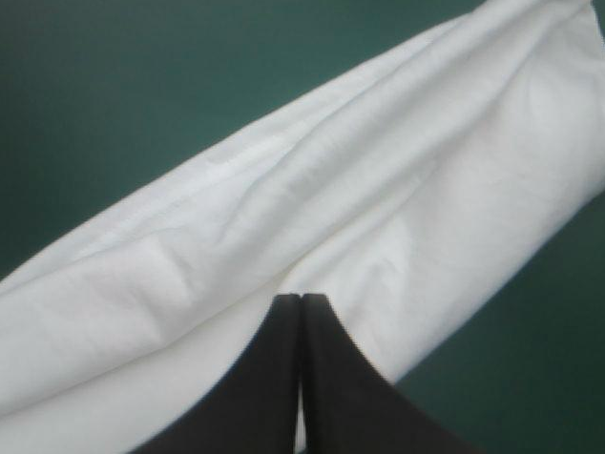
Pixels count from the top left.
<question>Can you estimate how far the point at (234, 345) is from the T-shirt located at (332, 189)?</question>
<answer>8 centimetres</answer>
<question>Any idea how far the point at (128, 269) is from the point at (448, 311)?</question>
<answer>15 centimetres</answer>
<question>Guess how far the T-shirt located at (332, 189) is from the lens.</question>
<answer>23 centimetres</answer>
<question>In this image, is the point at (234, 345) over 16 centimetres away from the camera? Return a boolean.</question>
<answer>true</answer>
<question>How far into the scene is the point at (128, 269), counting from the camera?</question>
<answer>21 centimetres</answer>
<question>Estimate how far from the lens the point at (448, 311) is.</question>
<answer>22 centimetres</answer>
